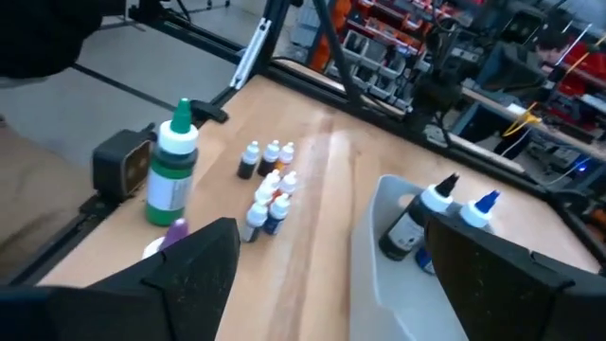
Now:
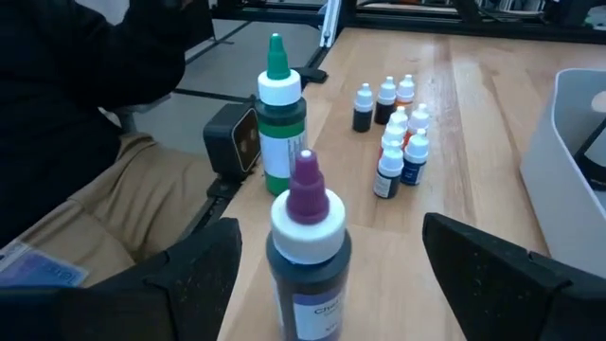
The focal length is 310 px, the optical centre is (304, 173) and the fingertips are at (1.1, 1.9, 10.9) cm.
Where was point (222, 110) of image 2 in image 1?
[118, 136]
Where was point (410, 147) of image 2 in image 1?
[274, 205]
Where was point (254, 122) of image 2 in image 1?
[147, 153]
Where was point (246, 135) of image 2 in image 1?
[136, 163]
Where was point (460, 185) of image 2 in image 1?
[307, 240]
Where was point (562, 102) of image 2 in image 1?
[380, 196]
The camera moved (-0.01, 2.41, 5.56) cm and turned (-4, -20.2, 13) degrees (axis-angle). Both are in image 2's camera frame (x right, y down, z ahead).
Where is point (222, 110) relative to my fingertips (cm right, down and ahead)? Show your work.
Same point in image 1: (118, 136)
Lens distortion: small
With the camera's turn undone = (118, 136) rotated by (4, 20.2, -13) degrees = (238, 146)
Disparity in y = 146 - 110 = 36 px
Pixels from centre = 146 - 173 = -27 px
Depth = (focal length × move down - pixels from centre × move ahead) / disparity = (310 × 2.41 - (-27) × 5.56) / 36 = (747.1 - (-150.12)) / 36 = 897.22 / 36 = 24.9 cm
Right of the camera = (x - centre x) × depth / focal length = (222 - 304) × 24.9 / 310 = -6.6 cm
Down from the camera = (y - centre y) × depth / focal length = (110 - 173) × 24.9 / 310 = -5.1 cm
Offset = (right, down, depth) - fingertips = (-6.6, -5.1, 24.9) - (1.1, 1.9, 10.9) = (-7.7, -7.0, 14.0) cm
Between the fingers? no
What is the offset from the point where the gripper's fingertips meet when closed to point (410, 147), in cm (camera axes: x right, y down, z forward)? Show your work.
Same point in image 1: (274, 205)
Lens distortion: small
With the camera's turn undone = (274, 205) rotated by (4, 20.2, -13) degrees = (390, 177)
Disparity in y = 177 - 147 = 30 px
Pixels from centre = 177 - 173 = 4 px
Depth = (focal length × move down - pixels from centre × move ahead) / disparity = (310 × 2.41 - 4 × 5.56) / 30 = (747.1 - 22.24) / 30 = 724.86 / 30 = 24.2 cm
Right of the camera = (x - centre x) × depth / focal length = (410 - 304) × 24.2 / 310 = 8.3 cm
Down from the camera = (y - centre y) × depth / focal length = (147 - 173) × 24.2 / 310 = -2.0 cm
Offset = (right, down, depth) - fingertips = (8.3, -2.0, 24.2) - (1.1, 1.9, 10.9) = (7.2, -3.9, 13.3) cm
Between the fingers? no
